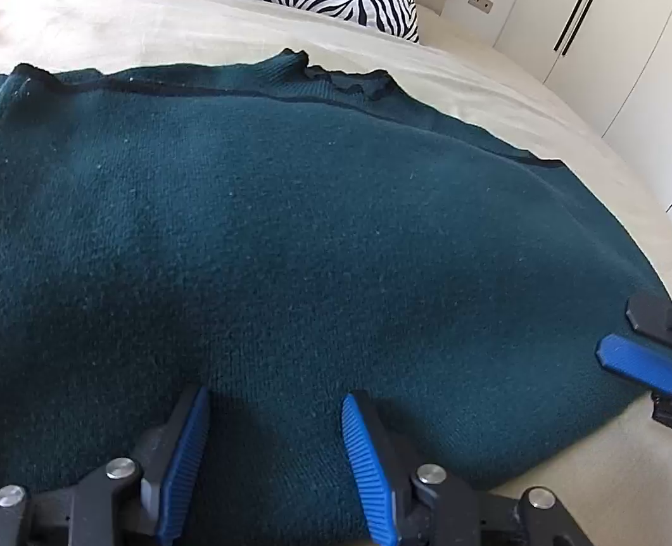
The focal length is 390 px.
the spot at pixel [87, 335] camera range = 8.3 cm
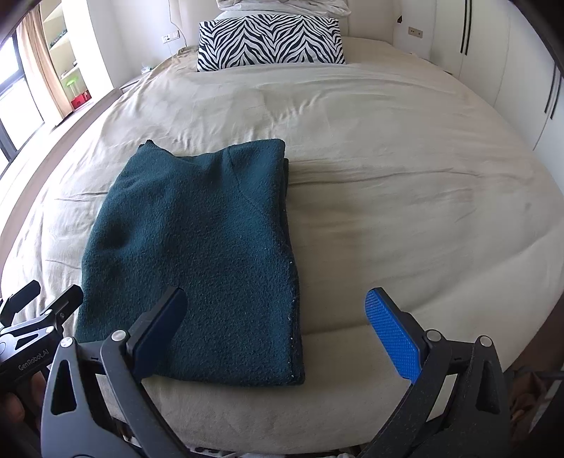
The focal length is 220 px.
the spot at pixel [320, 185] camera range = 24.2 cm
